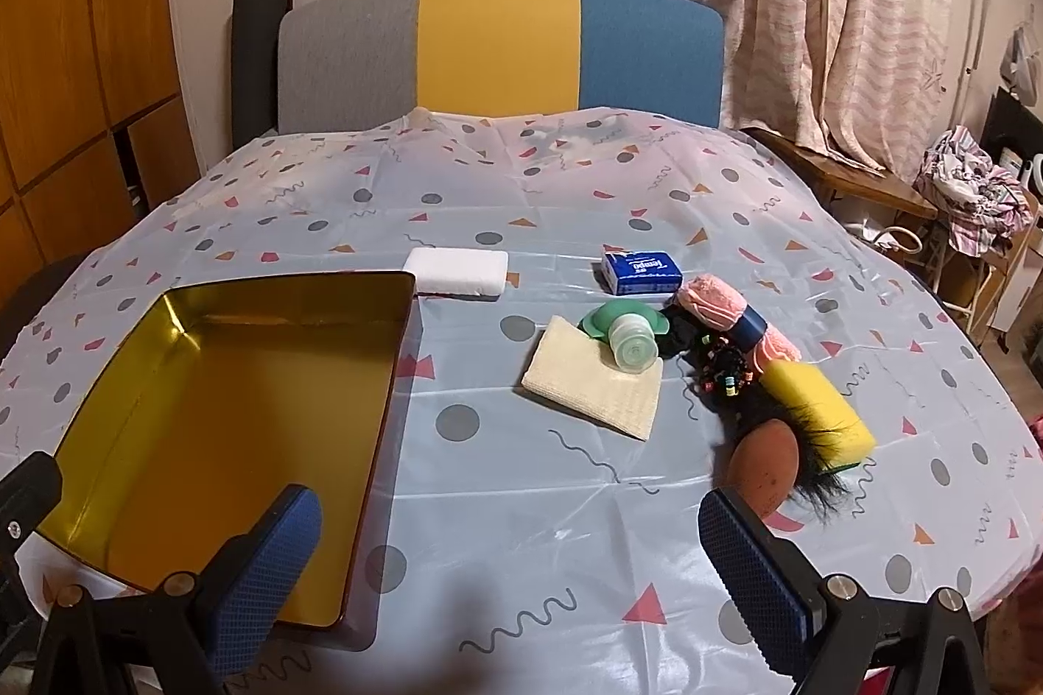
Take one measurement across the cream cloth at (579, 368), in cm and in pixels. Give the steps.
Physical span ≈ 10.2 cm
Edges: (536, 350), (657, 403)
Span in pixels = √((657 − 536)² + (403 − 350)²) = 132 px
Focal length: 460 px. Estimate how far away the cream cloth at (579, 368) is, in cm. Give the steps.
Distance = focal length × physical span ÷ span in pixels = 460 × 10.2 ÷ 132 = 35.5 cm
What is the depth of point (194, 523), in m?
0.243
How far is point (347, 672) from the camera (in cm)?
19.1
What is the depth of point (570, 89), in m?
0.928
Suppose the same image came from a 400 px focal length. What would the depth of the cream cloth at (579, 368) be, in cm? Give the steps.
Distance = focal length × physical span ÷ span in pixels = 400 × 10.2 ÷ 132 = 30.9 cm
